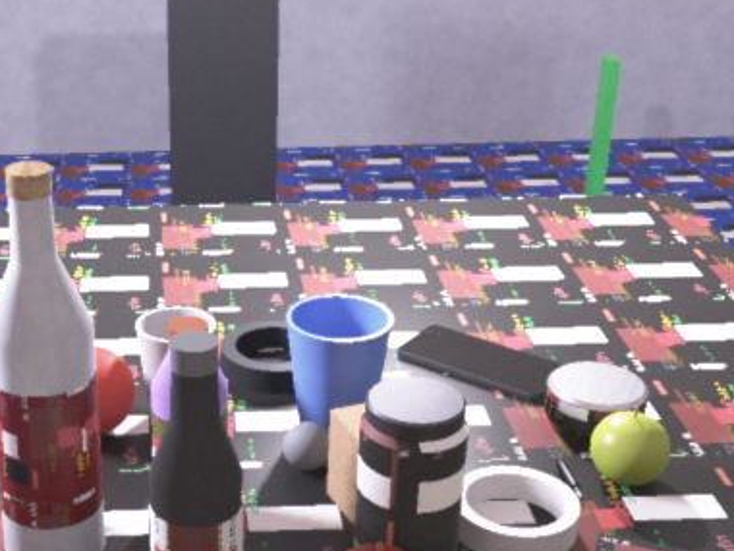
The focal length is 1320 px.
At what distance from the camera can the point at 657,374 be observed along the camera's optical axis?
1278mm

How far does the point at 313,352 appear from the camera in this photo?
3.549 ft

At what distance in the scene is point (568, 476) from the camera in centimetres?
109.0

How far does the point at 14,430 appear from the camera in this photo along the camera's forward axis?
0.894 m

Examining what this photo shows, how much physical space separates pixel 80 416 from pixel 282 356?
0.389 meters

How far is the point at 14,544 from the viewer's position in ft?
3.085

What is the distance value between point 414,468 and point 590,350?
1.516ft

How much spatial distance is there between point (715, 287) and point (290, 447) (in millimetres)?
595

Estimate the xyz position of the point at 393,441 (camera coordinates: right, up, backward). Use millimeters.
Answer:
(17, -112, -894)

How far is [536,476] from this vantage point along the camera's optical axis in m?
1.058

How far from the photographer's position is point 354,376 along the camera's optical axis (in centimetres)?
109.1

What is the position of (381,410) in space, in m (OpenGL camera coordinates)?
(0.010, -0.091, -0.898)

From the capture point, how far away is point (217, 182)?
106.04 inches
